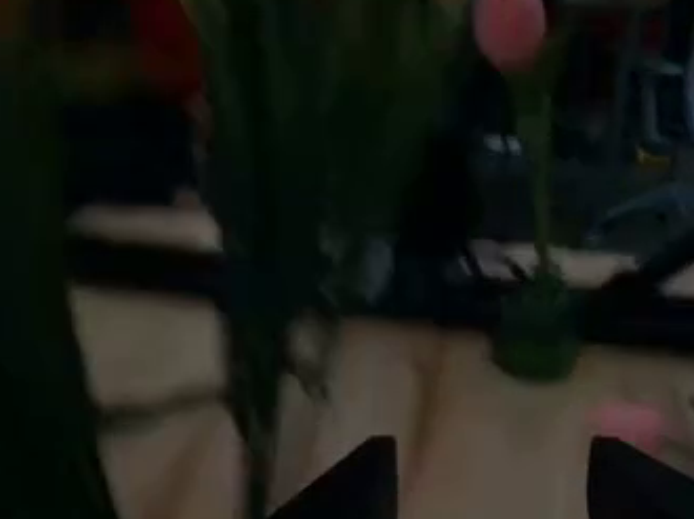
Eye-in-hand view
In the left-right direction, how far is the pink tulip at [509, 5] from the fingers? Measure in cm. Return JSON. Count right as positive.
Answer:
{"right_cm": 1.8}
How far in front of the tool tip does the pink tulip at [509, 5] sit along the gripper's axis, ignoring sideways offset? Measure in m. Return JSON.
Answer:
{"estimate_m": 0.208}
